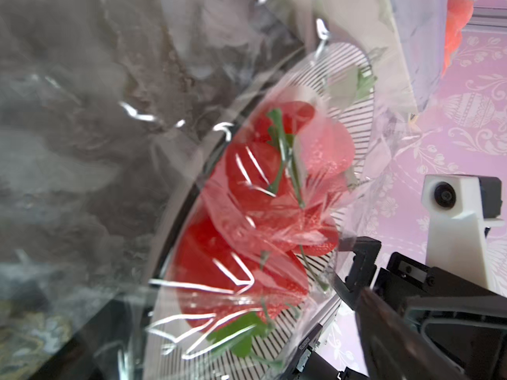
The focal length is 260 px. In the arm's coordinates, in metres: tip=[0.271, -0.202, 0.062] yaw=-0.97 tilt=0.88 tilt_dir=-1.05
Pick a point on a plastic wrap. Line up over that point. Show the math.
Plastic wrap: pixel (93, 62)
Spot straight below the gripper: (163, 233)
Gap right in the picture ≈ -0.010 m
Gap up in the picture ≈ 0.074 m
Picture right, in the arm's axes = (cos(yaw), sin(yaw)) = (cos(-0.97), sin(-0.97)) = (0.565, -0.825)
Picture up, in the arm's axes = (-sin(yaw), cos(yaw)) = (0.825, 0.565)
Move = gap right × picture right + gap up × picture up = -0.010 × (0.565, -0.825) + 0.074 × (0.825, 0.565) = (0.055, 0.050) m
Goal = tip + move = (0.271, -0.202) + (0.055, 0.050) = (0.326, -0.152) m
Distance to move = √(0.055² + 0.050²) = 0.074 m
Lined up to begin with (within 0.02 m)? 0.074 ≥ 0.02, so no
